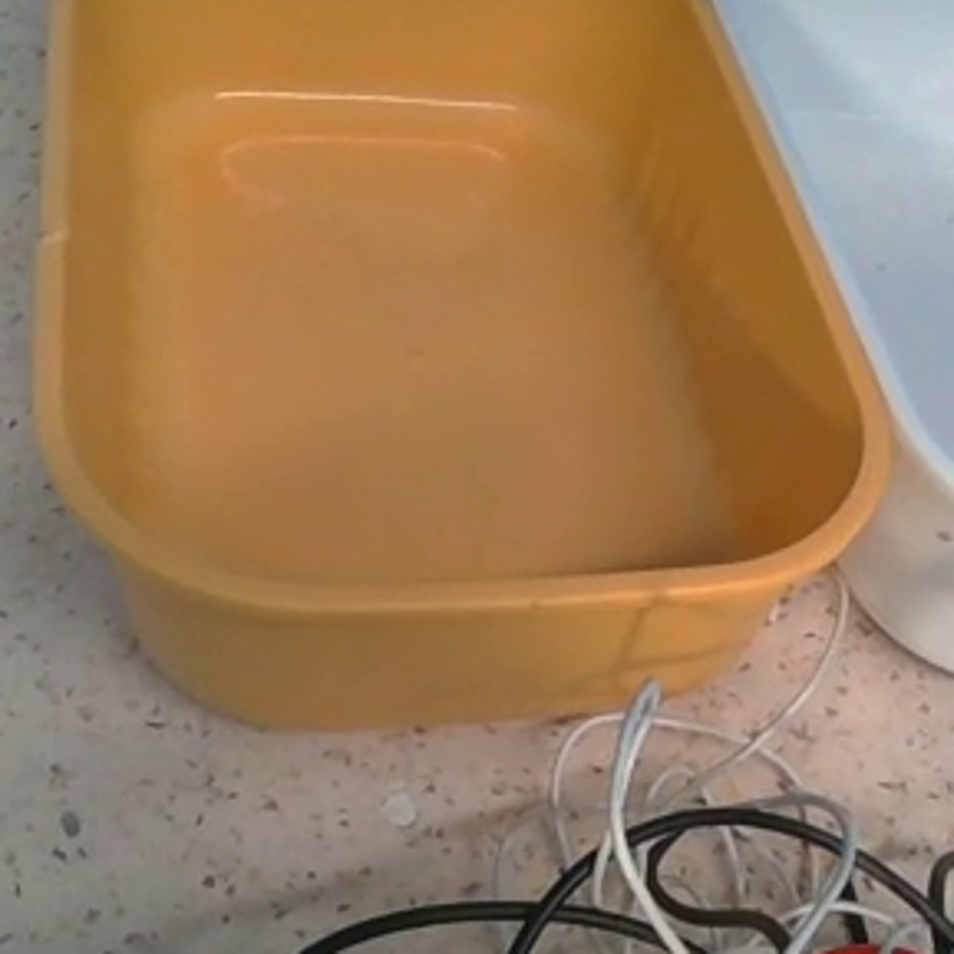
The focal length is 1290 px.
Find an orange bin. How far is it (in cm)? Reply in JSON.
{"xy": [460, 404], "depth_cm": 32.8}
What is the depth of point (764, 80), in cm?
32.7
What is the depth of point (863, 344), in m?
0.274
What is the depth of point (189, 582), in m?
0.208
